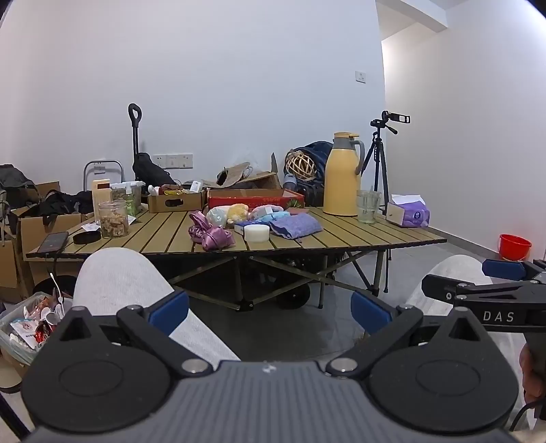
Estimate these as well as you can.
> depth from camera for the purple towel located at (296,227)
From the lens, the purple towel located at (296,227) is about 63.1 centimeters away.
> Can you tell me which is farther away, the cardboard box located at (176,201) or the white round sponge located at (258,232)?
Between the cardboard box located at (176,201) and the white round sponge located at (258,232), the greater distance from the camera belongs to the cardboard box.
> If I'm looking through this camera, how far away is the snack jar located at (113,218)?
Relative to the camera, the snack jar located at (113,218) sits at a depth of 57.4 centimeters.
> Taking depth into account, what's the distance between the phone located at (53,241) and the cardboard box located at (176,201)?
As the crow flies, the phone located at (53,241) to the cardboard box located at (176,201) is 50.4 centimeters.
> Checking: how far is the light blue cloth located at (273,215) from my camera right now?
The light blue cloth located at (273,215) appears at a camera distance of 68.3 centimeters.
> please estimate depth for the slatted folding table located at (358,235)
The depth of the slatted folding table located at (358,235) is 65.4 centimeters.
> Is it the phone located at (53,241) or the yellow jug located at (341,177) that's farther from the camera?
Measured from the camera, the farther of the phone located at (53,241) and the yellow jug located at (341,177) is the yellow jug.
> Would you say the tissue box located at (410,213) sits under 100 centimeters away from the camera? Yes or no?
yes
